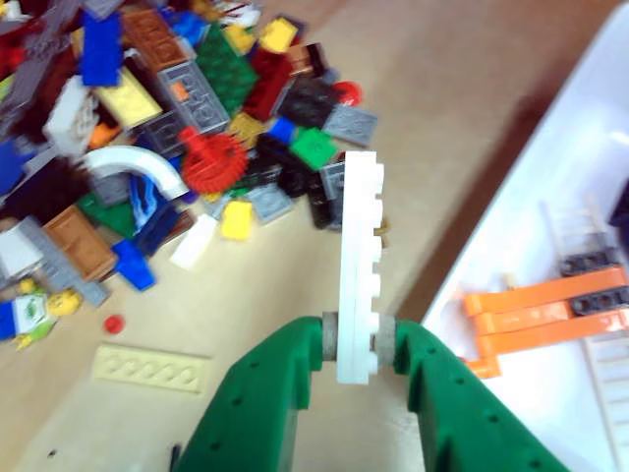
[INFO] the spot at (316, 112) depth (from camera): 20 centimeters
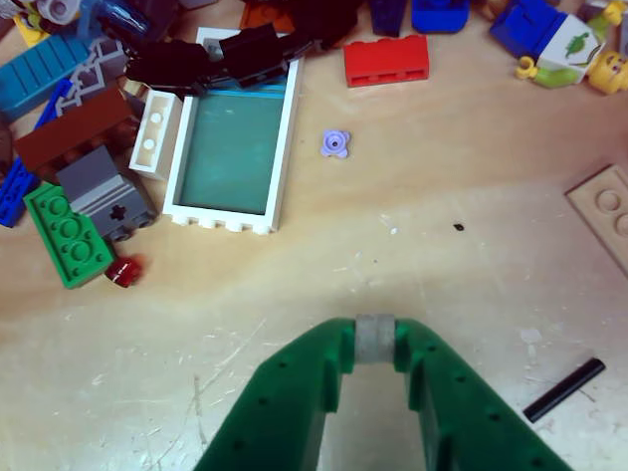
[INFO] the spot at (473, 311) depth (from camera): 13 centimeters
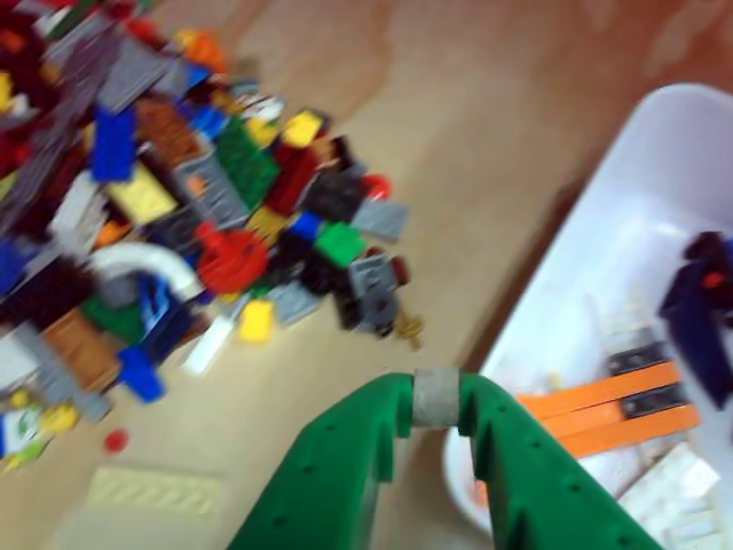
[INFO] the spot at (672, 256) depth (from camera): 27 centimeters
